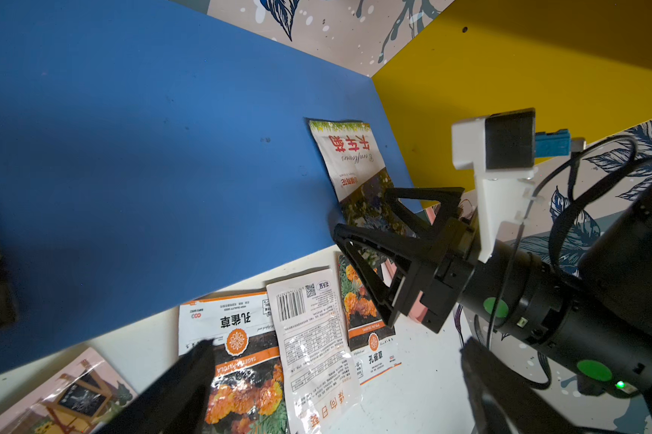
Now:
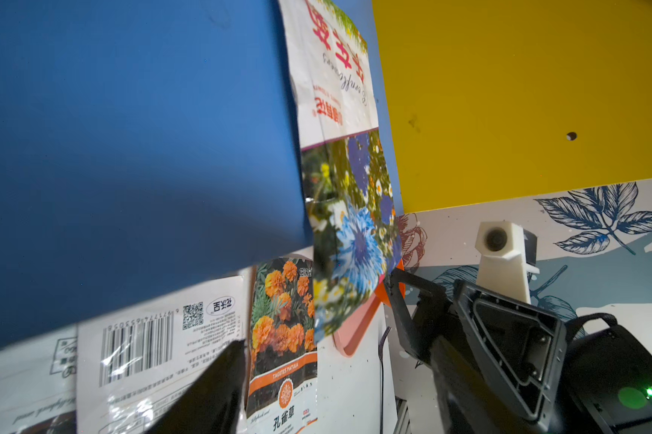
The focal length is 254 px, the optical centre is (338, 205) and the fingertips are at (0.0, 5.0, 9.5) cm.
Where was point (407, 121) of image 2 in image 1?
[411, 150]
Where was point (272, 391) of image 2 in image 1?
[364, 339]
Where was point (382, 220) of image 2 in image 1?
[394, 219]
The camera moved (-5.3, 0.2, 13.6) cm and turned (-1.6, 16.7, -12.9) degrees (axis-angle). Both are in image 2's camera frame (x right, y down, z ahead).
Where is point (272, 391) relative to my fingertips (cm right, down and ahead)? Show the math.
Same point in image 1: (364, 339)
Lens distortion: small
With the camera's turn undone = (364, 339) rotated by (1.6, -16.7, 12.9) degrees = (259, 328)
Shift in y = 328 - 391 = -63 px
Pixels from centre = 328 - 205 = 123 px
Depth = (focal length · move down - pixels from centre · move ahead) / shift = (254 · 0.2 - 123 · 13.6) / (-63) = (50.8 - 1672.8) / (-63) = -1622 / (-63) = 25.7 cm
Right of the camera ≈ -6.7 cm
Down from the camera ≈ 17.7 cm
Offset = (right, down, depth) - fingertips = (-6.7, 17.7, 25.7) - (0.0, 5.0, 9.5) = (-6.7, 12.7, 16.2) cm
Between the fingers? no
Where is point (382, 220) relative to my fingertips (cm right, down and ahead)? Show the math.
Same point in image 1: (394, 219)
Lens distortion: small
With the camera's turn undone = (394, 219) rotated by (1.6, -16.7, 12.9) degrees = (316, 215)
Shift in x = 316 - 382 = -66 px
Pixels from centre = 316 - 338 = -22 px
Depth = (focal length · move right - pixels from centre · move ahead) / shift = (254 · (-5.3) - (-22) · 13.6) / (-66) = (-1346.2 - (-299.2)) / (-66) = -1047 / (-66) = 15.9 cm
Right of the camera = (x - centre x) · depth / focal length = (382 - 338) · 15.9 / 254 = 2.8 cm
Down from the camera = (y - centre y) · depth / focal length = (220 - 205) · 15.9 / 254 = 0.9 cm
Offset = (right, down, depth) - fingertips = (2.8, 0.9, 15.9) - (0.0, 5.0, 9.5) = (2.8, -4.1, 6.4) cm
Between the fingers? no
